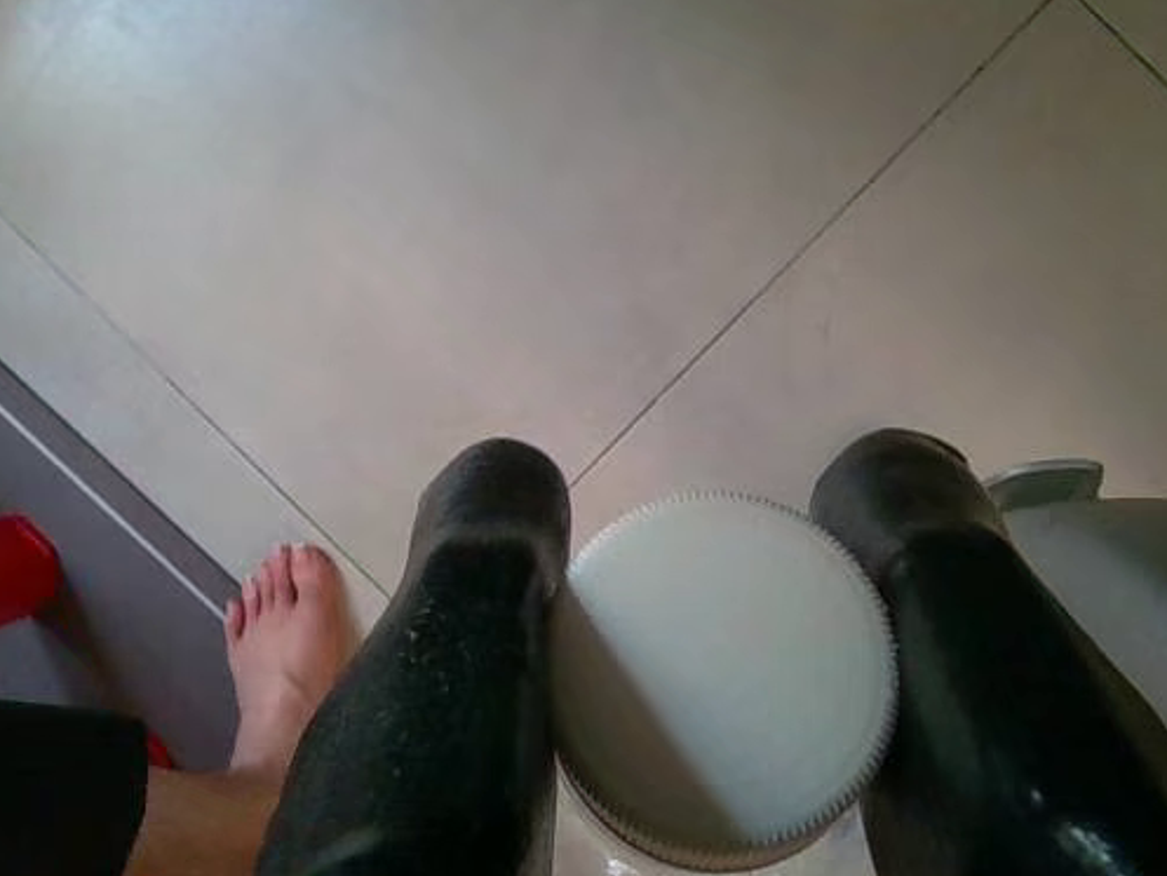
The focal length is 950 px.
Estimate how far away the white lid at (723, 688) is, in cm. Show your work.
Physical size ≈ 2.8 cm
Edge pixels: (723, 494), (723, 867)
Size in pixels = 867 − 494 = 373 px
Depth = focal length × physical size ÷ size in pixels = 950 × 2.8 ÷ 373 = 7.1 cm
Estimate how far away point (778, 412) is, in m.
0.611
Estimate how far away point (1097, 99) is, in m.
0.558
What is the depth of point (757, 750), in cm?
6.9
